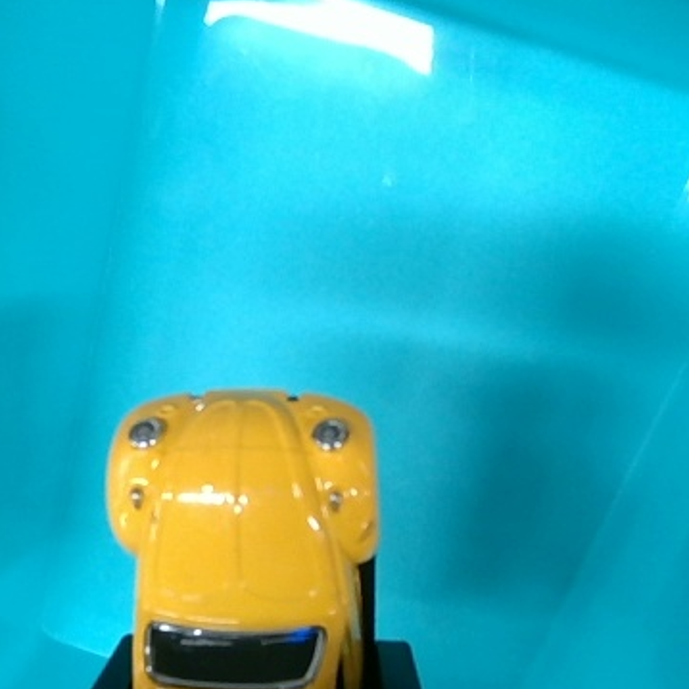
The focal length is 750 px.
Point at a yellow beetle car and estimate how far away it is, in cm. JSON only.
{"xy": [242, 492], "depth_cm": 12.1}
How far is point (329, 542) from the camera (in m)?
0.122
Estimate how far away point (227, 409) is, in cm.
13.0
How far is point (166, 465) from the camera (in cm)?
12.4
